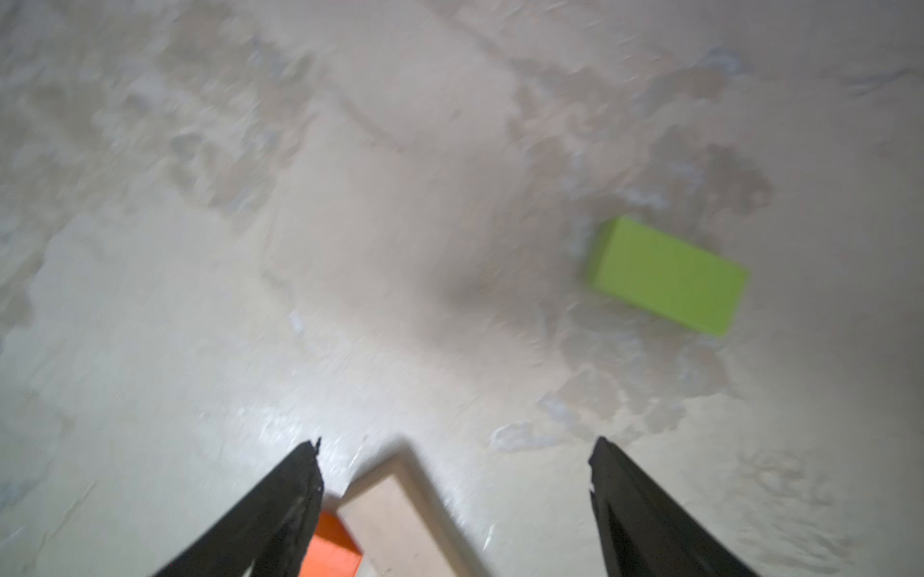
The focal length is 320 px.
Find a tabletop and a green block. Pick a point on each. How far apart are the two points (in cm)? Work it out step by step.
Tabletop: pixel (350, 251), depth ~ 15.0 cm
Green block: pixel (667, 275), depth ~ 13.6 cm
Offset across the image ~ 13.9 cm
Depth offset = 15.0 - 13.6 = 1.4 cm
Straight-line distance = sqrt(offset across the image**2 + depth offset**2) = sqrt(13.9**2 + 1.4**2) = 14.0 cm
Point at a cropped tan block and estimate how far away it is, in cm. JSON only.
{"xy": [400, 515], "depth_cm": 14.7}
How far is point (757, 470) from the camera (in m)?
0.157
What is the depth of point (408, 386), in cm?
15.3
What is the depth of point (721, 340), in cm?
15.3
